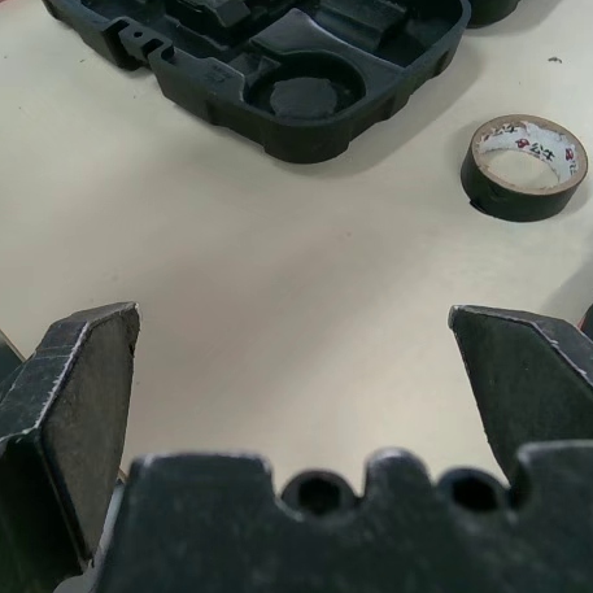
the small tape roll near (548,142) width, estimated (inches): 2
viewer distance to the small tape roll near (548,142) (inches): 10
